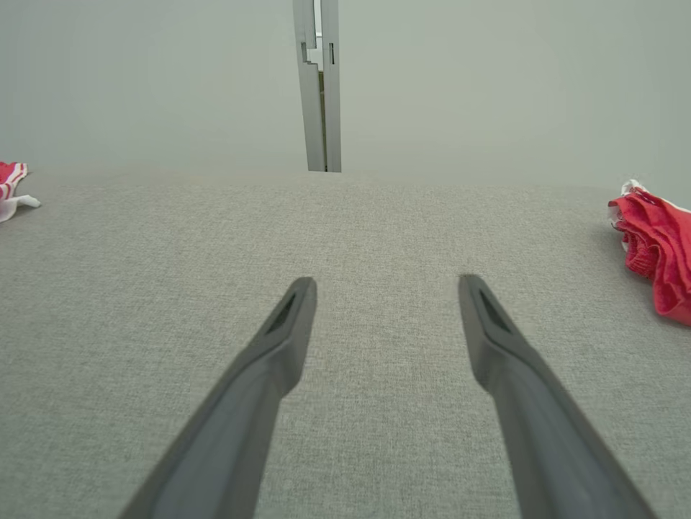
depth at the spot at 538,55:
24.1 in
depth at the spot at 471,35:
24.2 in
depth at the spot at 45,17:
28.2 in
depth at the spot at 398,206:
14.9 in
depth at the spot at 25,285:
11.2 in
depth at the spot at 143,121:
31.9 in
